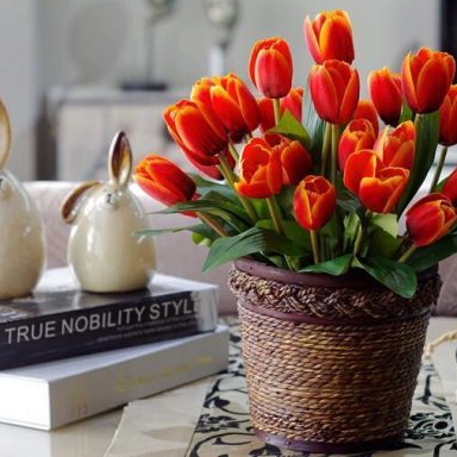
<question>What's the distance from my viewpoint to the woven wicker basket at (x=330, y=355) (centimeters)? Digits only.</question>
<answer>145.4</answer>
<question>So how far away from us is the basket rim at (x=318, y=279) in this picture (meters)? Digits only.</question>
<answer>1.430</answer>
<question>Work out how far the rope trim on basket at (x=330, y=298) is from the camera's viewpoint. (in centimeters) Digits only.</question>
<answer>143.0</answer>
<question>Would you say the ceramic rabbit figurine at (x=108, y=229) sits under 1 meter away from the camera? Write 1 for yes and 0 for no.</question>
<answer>0</answer>
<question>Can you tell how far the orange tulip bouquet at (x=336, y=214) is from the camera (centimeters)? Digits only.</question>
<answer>144.0</answer>
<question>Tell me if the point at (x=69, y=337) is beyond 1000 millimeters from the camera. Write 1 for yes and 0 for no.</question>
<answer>1</answer>
